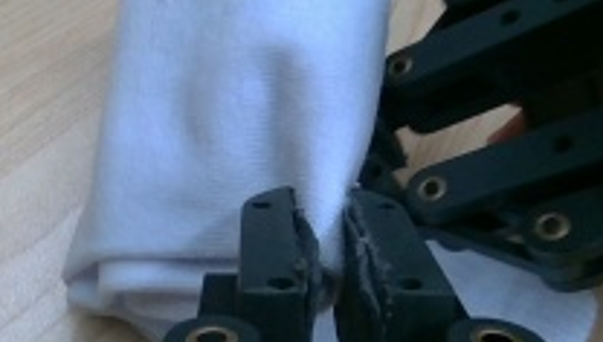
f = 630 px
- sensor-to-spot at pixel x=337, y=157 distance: 10.1 cm
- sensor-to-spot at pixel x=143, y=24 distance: 12.1 cm
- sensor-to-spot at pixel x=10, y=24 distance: 18.2 cm
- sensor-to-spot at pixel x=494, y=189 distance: 12.0 cm
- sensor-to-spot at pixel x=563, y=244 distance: 11.2 cm
